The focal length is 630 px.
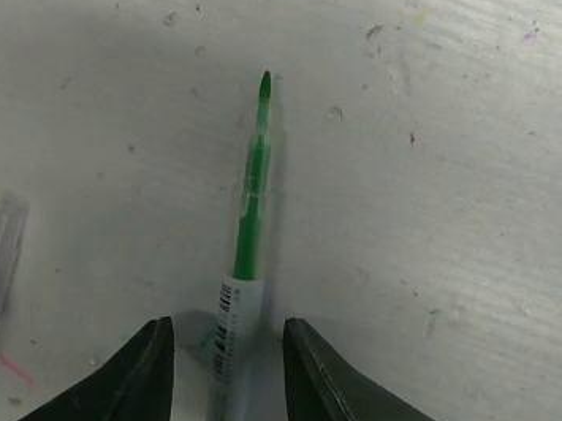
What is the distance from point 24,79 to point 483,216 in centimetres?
11.0

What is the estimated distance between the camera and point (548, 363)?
0.15 meters

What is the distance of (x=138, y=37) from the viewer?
0.453 feet

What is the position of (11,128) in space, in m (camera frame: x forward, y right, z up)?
(0.146, -0.065, 0.020)

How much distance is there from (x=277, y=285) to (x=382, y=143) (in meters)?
0.04

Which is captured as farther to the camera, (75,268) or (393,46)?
(75,268)

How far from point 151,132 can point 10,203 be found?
4.2 cm

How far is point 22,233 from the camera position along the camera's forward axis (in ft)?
0.50

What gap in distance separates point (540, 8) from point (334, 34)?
0.04 meters

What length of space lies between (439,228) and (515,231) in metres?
0.02

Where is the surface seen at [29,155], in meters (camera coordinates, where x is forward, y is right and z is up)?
(0.148, -0.061, 0.013)

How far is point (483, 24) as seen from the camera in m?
0.13

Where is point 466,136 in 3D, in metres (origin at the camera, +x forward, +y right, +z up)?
(0.136, 0.039, 0.016)

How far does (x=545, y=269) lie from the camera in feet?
0.46

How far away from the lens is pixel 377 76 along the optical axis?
13.5 centimetres

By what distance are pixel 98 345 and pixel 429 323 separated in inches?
3.27

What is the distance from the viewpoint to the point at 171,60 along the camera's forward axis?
5.45 inches

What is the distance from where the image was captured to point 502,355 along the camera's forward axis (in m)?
0.15

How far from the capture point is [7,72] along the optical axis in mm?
143
